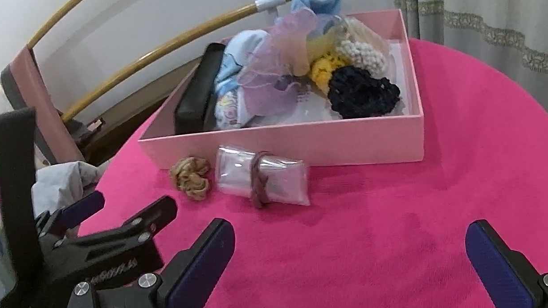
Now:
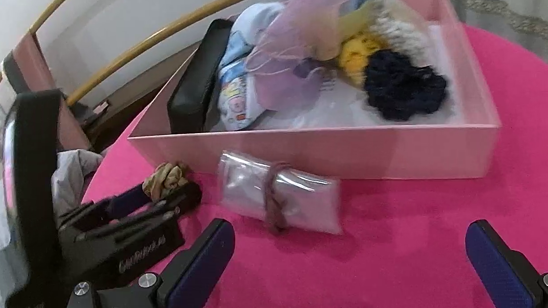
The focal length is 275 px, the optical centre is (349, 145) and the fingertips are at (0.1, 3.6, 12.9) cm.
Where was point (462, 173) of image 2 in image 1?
[405, 157]
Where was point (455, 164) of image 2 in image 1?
[398, 149]
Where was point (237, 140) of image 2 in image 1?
[230, 136]
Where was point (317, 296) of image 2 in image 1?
[292, 261]
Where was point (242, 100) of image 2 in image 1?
[234, 109]
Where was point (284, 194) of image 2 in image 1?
[266, 172]
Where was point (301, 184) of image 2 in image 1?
[280, 164]
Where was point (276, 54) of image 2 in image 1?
[261, 72]
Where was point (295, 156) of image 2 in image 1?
[275, 147]
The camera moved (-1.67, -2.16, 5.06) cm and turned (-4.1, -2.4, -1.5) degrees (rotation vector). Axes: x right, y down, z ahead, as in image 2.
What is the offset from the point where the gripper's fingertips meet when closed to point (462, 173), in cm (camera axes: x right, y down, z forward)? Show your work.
In image 1: (405, 157)
Lens distortion: too large to triangulate
Depth by eye ≈ 15.9 cm
Right of the camera ≈ 7.0 cm
Down from the camera ≈ 1.7 cm
Offset = (right, down, depth) − fingertips = (7.0, 1.7, 15.9) − (0.1, 3.6, 12.9) = (6.9, -1.9, 3.0) cm
Between the fingers? no
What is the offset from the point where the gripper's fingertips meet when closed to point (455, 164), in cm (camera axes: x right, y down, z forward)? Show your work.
In image 1: (398, 149)
Lens distortion: too large to triangulate
Depth by eye ≈ 15.3 cm
Right of the camera ≈ 6.2 cm
Down from the camera ≈ 1.1 cm
Offset = (right, down, depth) − fingertips = (6.2, 1.1, 15.3) − (0.1, 3.6, 12.9) = (6.1, -2.5, 2.4) cm
Between the fingers? no
